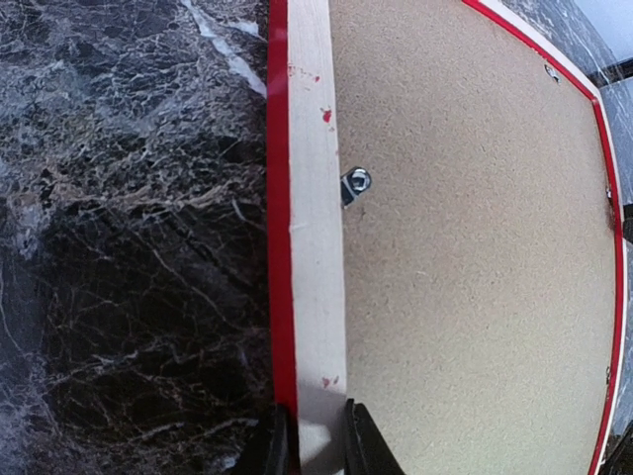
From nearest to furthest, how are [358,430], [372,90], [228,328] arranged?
[358,430] < [228,328] < [372,90]

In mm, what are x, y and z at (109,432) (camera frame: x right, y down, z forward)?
(-60, 59, 79)

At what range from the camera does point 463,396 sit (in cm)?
12.4

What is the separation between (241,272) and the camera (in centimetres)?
10.1

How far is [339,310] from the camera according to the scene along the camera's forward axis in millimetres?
90

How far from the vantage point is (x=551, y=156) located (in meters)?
0.172

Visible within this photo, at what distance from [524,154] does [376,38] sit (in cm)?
10.4

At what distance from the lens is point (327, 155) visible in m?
0.095

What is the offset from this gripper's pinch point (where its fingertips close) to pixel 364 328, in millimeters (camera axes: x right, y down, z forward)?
(16, -25, 16)

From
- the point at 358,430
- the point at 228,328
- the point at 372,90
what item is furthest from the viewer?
the point at 372,90

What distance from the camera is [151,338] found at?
0.088 metres

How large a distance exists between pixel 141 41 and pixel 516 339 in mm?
204

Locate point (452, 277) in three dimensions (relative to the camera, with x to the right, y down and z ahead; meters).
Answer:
(0.058, 0.015, 0.127)

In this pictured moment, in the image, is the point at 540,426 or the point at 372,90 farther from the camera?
the point at 540,426

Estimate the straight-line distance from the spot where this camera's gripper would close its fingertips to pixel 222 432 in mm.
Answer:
31

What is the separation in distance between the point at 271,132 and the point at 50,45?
84 millimetres

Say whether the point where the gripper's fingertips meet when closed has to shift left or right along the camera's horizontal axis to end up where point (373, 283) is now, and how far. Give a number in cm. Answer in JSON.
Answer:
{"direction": "right", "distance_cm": 2.0}

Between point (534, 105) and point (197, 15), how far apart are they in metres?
0.195

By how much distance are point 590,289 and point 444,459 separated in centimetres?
17.2

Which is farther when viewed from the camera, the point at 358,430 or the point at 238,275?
the point at 238,275

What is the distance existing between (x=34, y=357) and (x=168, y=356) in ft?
0.140

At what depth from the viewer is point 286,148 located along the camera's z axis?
0.305ft

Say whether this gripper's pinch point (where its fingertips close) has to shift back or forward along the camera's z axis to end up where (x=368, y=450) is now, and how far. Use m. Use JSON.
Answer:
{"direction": "back", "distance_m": 0.027}

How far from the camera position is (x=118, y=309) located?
8.5 centimetres

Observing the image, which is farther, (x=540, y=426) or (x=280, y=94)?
(x=540, y=426)

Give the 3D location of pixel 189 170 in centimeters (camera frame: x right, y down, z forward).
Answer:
(-3.6, -2.0, 9.7)

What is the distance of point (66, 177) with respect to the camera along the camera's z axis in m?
0.081
